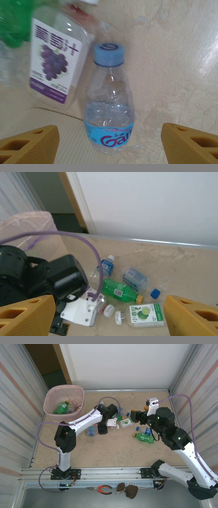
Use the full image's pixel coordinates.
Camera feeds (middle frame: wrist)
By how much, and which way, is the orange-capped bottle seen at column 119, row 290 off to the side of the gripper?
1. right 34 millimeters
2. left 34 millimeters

1.

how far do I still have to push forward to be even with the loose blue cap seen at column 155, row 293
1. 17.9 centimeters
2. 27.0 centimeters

2.

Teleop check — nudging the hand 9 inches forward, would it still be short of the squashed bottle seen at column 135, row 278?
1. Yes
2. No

1.

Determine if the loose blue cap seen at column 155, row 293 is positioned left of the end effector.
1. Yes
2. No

2.

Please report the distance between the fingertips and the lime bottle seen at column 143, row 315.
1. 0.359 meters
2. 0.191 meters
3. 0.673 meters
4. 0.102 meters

1.

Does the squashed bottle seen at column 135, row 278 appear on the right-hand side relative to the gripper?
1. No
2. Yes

2.

